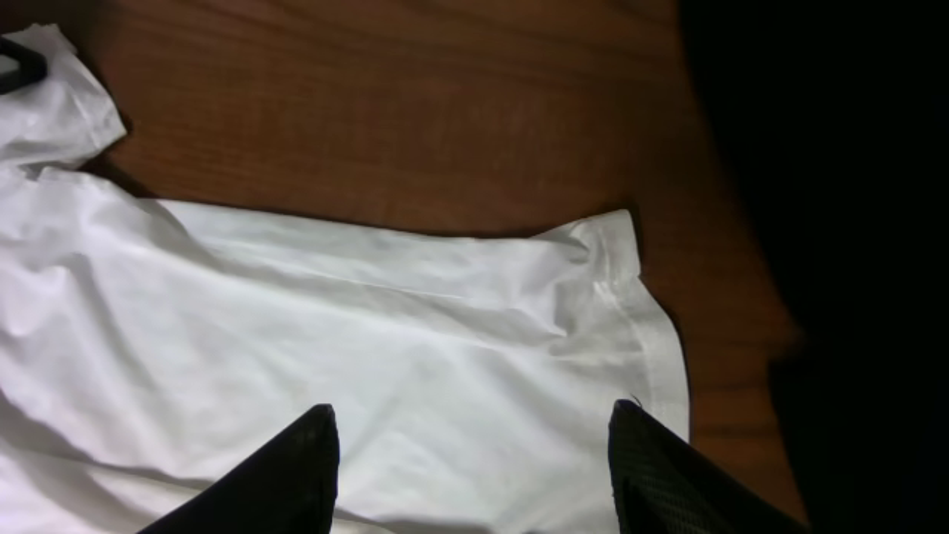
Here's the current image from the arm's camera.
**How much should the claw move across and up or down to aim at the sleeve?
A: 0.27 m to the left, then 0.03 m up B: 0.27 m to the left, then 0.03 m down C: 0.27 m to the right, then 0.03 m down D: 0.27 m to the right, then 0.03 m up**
A

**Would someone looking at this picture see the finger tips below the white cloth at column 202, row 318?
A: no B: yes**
B

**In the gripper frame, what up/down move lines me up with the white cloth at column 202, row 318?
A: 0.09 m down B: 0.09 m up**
A

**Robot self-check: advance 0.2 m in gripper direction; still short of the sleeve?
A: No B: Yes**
B

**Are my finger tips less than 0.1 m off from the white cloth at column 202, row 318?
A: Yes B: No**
B

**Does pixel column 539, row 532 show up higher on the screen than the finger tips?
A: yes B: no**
B

